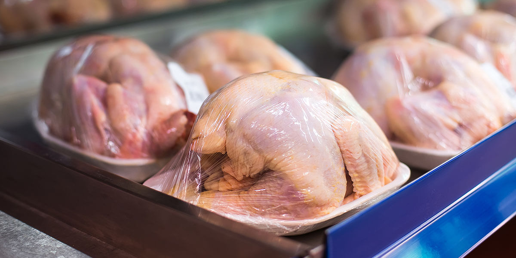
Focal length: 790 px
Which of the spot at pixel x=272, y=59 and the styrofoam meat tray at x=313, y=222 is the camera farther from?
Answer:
spot at pixel x=272, y=59
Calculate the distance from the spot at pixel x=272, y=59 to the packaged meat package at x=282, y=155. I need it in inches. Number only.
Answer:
12.2
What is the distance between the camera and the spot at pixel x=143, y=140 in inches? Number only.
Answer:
34.1
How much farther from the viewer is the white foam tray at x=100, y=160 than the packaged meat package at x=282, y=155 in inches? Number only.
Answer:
5.5
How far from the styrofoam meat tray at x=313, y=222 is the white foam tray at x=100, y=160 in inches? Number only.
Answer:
10.5
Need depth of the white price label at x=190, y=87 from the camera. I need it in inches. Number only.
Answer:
36.2
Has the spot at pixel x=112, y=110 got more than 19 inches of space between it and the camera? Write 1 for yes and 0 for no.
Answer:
1
